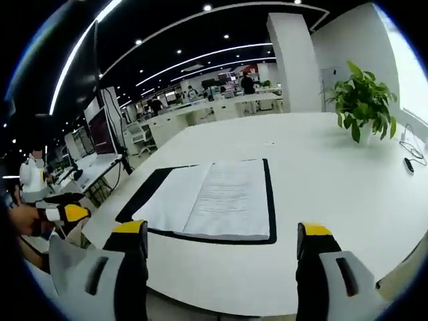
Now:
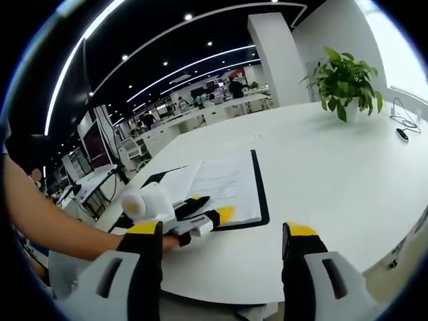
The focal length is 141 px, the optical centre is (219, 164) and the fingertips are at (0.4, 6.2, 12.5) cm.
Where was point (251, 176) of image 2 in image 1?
[261, 187]
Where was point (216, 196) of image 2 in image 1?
[225, 206]
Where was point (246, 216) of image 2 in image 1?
[255, 231]
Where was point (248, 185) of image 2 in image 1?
[258, 197]
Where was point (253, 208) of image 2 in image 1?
[262, 223]
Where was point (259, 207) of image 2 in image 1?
[268, 224]
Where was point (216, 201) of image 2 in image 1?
[225, 211]
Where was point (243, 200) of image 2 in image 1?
[252, 214]
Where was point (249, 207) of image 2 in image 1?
[258, 222]
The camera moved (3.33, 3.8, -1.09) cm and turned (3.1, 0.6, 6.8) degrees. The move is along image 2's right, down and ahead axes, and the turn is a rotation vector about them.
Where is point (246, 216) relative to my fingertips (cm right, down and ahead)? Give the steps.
Match in image 1: (255, 231)
Lens distortion: too large to triangulate
Depth ≈ 24.9 cm
Right of the camera ≈ 5.0 cm
Down from the camera ≈ 9.8 cm
From the fingertips = (right, down, depth) − fingertips = (5.0, 9.8, 24.9) − (0.4, 6.2, 12.5) = (4.6, 3.6, 12.4) cm
Between the fingers? no
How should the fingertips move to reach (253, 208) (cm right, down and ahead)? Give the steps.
Match in image 1: (262, 223)
Lens distortion: too large to triangulate
Depth ≈ 26.0 cm
Right of the camera ≈ 6.6 cm
Down from the camera ≈ 8.6 cm
From the fingertips = (right, down, depth) − fingertips = (6.6, 8.6, 26.0) − (0.4, 6.2, 12.5) = (6.2, 2.4, 13.5) cm
Between the fingers? no
